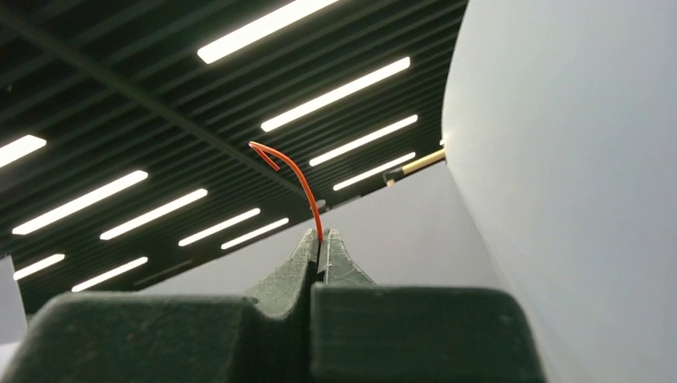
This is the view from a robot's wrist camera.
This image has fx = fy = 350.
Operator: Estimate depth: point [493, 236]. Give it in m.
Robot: 0.663 meters.
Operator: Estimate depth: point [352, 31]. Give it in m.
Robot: 2.051 meters.
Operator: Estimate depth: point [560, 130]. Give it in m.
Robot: 0.245 meters.
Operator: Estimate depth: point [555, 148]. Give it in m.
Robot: 0.262 meters.
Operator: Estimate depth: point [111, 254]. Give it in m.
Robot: 3.670 meters.
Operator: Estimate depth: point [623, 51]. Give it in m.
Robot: 0.164 meters.
